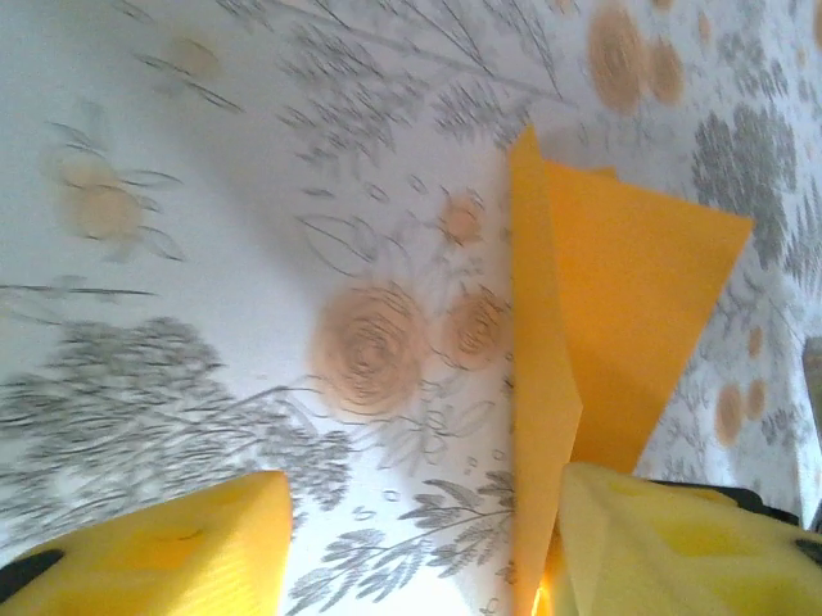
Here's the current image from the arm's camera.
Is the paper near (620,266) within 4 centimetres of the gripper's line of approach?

no

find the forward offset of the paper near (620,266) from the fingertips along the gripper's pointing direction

115 millimetres

